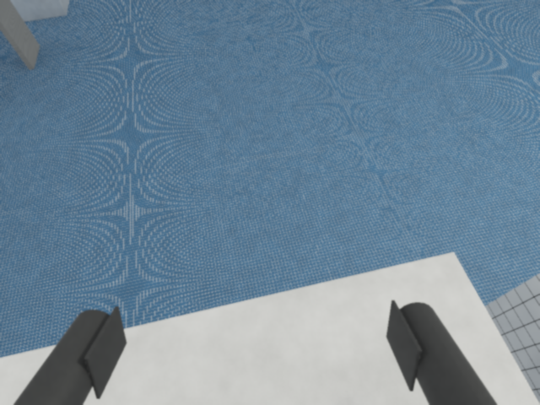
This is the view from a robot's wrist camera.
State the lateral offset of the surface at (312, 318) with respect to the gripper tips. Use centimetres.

5.5 cm to the right

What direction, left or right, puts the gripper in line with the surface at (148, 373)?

Left

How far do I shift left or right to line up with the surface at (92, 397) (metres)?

0.175 m to the left

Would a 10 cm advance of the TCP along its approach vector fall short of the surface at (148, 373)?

Yes

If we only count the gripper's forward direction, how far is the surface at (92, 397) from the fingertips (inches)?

6.3 in

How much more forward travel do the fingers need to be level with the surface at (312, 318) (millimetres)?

215 mm

